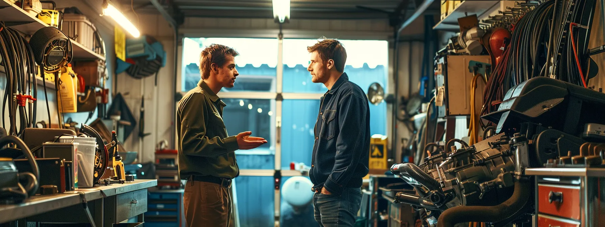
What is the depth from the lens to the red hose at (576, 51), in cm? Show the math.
Edges: (584, 25), (584, 86)
True size parallel to the image plane ≈ 31.5 cm
Size in the image = 86 − 25 = 61 px
Focal length ≈ 490 px
Distance = focal length × true size / size in the image = 490 × 31.5 / 61 = 253.0 cm
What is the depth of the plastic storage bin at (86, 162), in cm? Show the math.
Edges: (85, 144), (85, 187)
True size parallel to the image plane ≈ 22.4 cm
Size in the image = 187 − 144 = 43 px
Distance = focal length × true size / size in the image = 490 × 22.4 / 43 = 255.3 cm
